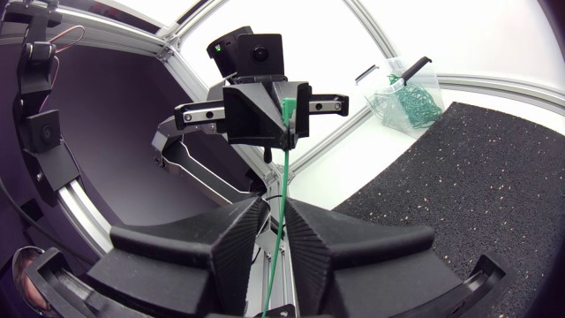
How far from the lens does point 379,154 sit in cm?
52.6

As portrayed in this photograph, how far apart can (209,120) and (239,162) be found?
2437 mm

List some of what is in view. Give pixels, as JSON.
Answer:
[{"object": "transparent bin", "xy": [406, 93]}, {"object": "tie", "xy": [282, 194]}]

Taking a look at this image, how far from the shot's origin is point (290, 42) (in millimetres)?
714

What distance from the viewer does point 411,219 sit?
278mm

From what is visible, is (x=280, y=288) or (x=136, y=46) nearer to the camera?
(x=280, y=288)

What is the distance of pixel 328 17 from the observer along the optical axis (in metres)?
0.68

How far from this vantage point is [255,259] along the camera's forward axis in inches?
20.33

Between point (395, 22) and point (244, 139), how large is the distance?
2.497 ft

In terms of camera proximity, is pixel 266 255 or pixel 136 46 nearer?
pixel 266 255

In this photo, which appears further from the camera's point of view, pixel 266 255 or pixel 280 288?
pixel 266 255

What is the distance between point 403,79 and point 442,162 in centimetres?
19.9

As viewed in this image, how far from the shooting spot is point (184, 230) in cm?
5.5

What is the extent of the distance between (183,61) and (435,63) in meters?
0.96

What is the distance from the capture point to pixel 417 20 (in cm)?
42.8

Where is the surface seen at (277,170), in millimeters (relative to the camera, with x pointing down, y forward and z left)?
(86, 822, -14)

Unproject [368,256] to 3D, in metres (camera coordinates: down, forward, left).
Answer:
(0.027, 0.041, -0.024)

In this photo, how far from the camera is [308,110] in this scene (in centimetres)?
17.3
